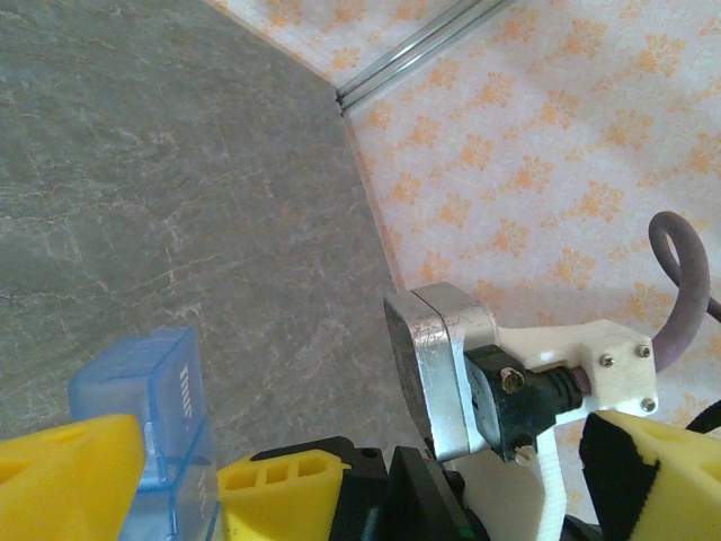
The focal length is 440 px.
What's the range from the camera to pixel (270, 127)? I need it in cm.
52.8 centimetres
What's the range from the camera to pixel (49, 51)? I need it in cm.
32.3 centimetres
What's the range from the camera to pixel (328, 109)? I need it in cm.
67.3 centimetres
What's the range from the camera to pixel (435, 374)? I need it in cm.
11.5 centimetres
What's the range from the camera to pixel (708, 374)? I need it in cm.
50.9 centimetres
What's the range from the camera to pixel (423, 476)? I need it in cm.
14.8 centimetres
